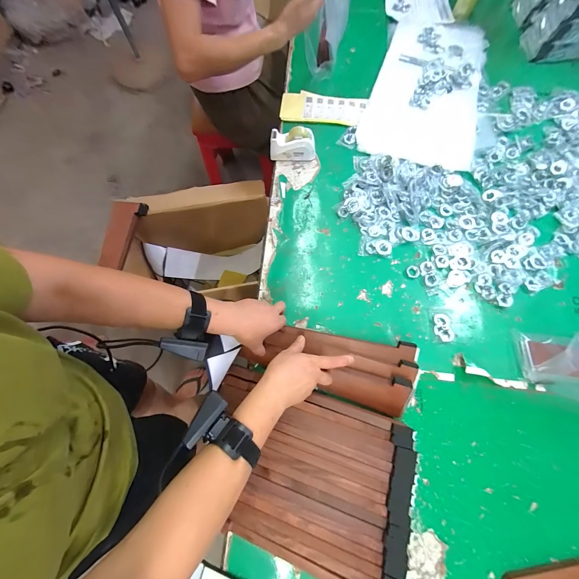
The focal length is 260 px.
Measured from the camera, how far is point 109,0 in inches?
59.81

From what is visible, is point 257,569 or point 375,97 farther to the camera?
point 375,97

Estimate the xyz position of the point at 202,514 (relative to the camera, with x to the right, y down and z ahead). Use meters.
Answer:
(-0.091, 0.234, 0.268)

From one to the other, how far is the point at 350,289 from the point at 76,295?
48.0 cm

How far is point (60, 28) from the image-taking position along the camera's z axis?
1.457 m

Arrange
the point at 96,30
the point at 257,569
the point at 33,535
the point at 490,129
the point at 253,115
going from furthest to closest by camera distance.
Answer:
the point at 96,30, the point at 253,115, the point at 490,129, the point at 257,569, the point at 33,535

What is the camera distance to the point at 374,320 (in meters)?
0.563

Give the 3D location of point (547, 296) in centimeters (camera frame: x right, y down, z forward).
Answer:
(57.3, 1.7, 57.1)

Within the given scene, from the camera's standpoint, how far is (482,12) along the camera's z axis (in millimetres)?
1012

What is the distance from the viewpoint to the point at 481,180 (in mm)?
654

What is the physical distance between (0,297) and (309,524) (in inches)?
20.31

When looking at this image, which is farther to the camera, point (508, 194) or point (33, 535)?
point (508, 194)

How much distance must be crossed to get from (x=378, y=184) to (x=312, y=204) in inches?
6.55

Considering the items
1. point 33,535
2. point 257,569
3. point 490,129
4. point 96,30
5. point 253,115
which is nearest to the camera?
point 33,535

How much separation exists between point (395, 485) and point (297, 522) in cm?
17.2

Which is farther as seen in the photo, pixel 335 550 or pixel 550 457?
pixel 550 457

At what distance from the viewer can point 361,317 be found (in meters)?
0.567

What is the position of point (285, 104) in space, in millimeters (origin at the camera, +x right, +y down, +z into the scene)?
(-13, -543, 753)

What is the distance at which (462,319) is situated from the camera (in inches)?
21.93

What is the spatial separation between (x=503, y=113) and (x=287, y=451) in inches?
40.19

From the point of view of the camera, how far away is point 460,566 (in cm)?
44.4

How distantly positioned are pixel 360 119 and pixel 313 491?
87.1cm

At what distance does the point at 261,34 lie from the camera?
555 millimetres
